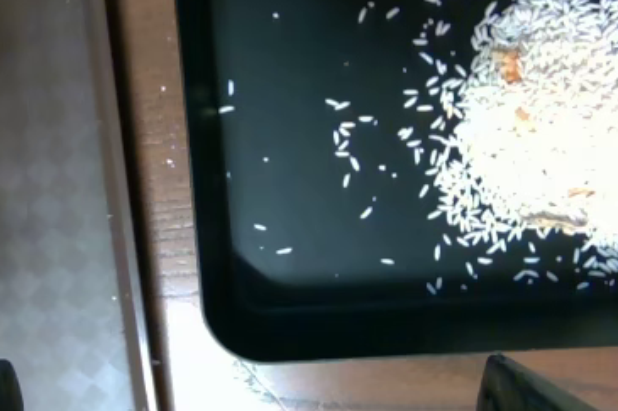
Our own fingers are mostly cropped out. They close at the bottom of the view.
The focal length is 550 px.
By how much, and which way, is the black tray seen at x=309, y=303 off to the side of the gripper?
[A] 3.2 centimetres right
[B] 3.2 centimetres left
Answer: A
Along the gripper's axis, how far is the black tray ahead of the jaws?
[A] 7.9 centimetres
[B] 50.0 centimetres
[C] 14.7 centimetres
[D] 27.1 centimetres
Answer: C
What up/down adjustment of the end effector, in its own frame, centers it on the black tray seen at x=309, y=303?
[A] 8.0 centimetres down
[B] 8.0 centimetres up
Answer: A
